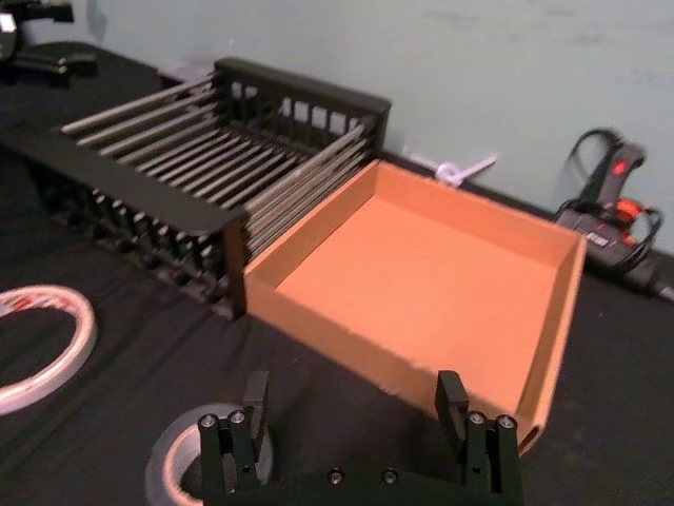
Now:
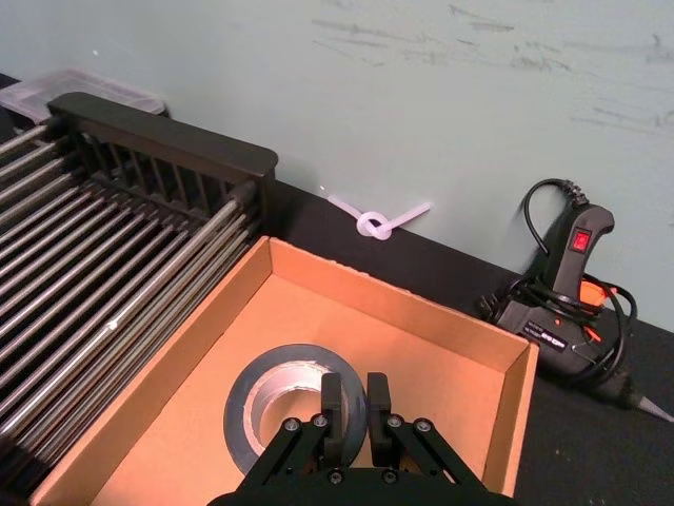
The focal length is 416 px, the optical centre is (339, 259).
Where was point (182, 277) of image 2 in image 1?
[328, 166]
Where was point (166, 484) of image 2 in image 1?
[311, 300]
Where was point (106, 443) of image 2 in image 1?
[277, 259]
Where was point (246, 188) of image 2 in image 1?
[370, 118]
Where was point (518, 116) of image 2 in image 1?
[575, 79]
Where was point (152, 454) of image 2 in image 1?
[298, 284]
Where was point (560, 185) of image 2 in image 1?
[604, 132]
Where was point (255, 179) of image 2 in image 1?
[376, 114]
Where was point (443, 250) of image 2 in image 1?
[504, 197]
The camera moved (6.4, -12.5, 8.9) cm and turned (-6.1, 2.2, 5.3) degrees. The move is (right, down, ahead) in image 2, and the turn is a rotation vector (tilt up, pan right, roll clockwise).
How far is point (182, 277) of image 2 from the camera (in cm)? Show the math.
In image 1: (328, 166)
Lens distortion: small
With the camera's turn undone = (328, 166) rotated by (6.1, -2.2, -5.3) degrees = (301, 120)
Disparity in y = 120 − 277 = -157 px
Pixels from centre = 120 − 259 = -139 px
Depth = (focal length × move down − pixels from centre × move ahead) / disparity = (416 × (-12.5) − (-139) × 8.9) / (-157) = (-5200 − (-1237.1)) / (-157) = -3962.9 / (-157) = 25.2 cm
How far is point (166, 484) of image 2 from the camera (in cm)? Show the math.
In image 1: (311, 300)
Lens distortion: small
With the camera's turn undone = (311, 300) rotated by (6.1, -2.2, -5.3) degrees = (297, 259)
Disparity in y = 259 − 484 = -225 px
Pixels from centre = 259 − 259 = 0 px
Depth = (focal length × move down − pixels from centre × move ahead) / disparity = (416 × (-12.5) − 0 × 8.9) / (-225) = (-5200 − 0) / (-225) = -5200 / (-225) = 23.1 cm
